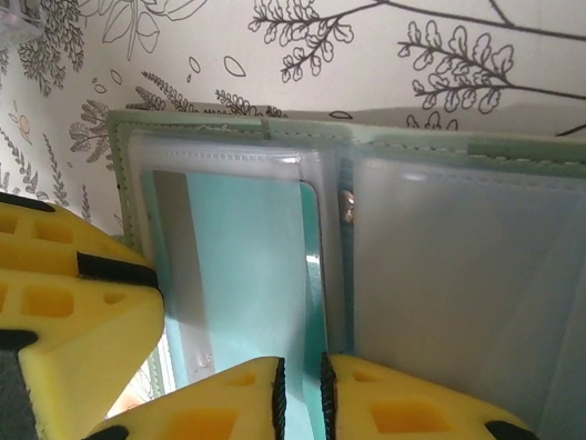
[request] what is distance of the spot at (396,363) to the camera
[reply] 8.5 cm.
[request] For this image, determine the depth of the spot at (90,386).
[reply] 9.4 cm, roughly.
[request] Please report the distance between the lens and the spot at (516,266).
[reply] The spot at (516,266) sits about 6.6 cm away.
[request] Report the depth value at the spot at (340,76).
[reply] Close to 8.1 cm.
